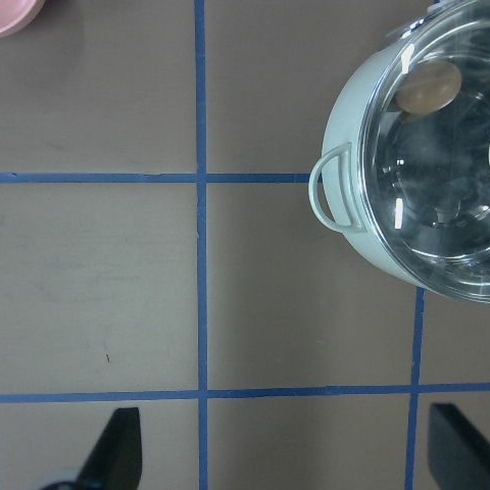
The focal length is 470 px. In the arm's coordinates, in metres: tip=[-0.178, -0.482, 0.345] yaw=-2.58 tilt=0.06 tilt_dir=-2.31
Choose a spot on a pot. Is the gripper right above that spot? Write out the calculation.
Pot: pixel (441, 165)
Spot straight below the gripper: (239, 268)
Error right in the image ~ 0.197 m
Error up in the image ~ 0.102 m
Image right, in the arm's axes = (cos(yaw), sin(yaw)) = (cos(-2.58), sin(-2.58)) = (-0.846, -0.533)
Image up, in the arm's axes = (-sin(yaw), cos(yaw)) = (0.533, -0.846)
Move = error right * image right + error up * image up = 0.197 * (-0.846, -0.533) + 0.102 * (0.533, -0.846) = (-0.112, -0.191) m
Goal = tip + move = (-0.178, -0.482) + (-0.112, -0.191) = (-0.290, -0.673) m
Length of the move = sqrt((-0.112)**2 + (-0.191)**2) = 0.221 m
Lined up (within 0.02 m)? 0.221 >= 0.02, so no
